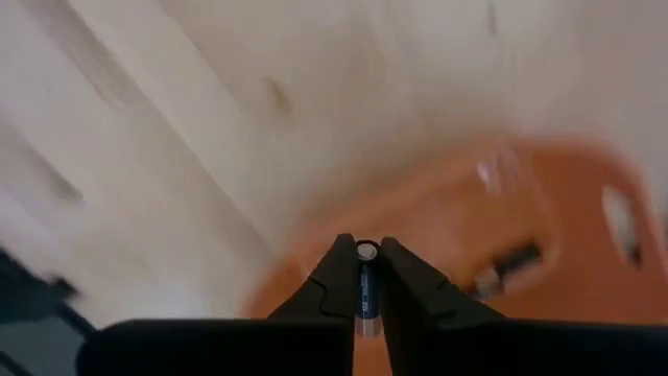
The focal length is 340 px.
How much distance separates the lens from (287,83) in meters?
0.21

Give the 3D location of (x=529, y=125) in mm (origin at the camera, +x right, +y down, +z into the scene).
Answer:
(123, -42, 214)

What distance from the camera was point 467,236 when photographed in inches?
9.72

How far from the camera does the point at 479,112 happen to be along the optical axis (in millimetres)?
212

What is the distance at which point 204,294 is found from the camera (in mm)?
280

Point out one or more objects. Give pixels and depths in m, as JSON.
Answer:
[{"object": "orange tray", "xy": [564, 198], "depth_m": 0.233}, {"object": "small dark battery", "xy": [366, 283], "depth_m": 0.099}]

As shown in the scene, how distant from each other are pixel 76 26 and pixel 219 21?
0.09 meters

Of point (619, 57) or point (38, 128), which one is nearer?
point (619, 57)

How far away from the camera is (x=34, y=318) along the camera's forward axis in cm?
29.7

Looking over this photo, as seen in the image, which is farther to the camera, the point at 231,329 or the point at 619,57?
the point at 619,57

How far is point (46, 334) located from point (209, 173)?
238mm

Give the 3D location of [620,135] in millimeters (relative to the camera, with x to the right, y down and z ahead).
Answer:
(181, -36, 215)

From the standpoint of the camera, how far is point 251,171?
23.4 cm

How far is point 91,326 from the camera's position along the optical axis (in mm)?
301

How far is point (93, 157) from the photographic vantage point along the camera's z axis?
9.24 inches

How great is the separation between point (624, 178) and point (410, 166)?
0.472 ft

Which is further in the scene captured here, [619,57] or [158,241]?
[158,241]

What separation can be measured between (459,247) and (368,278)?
174 millimetres
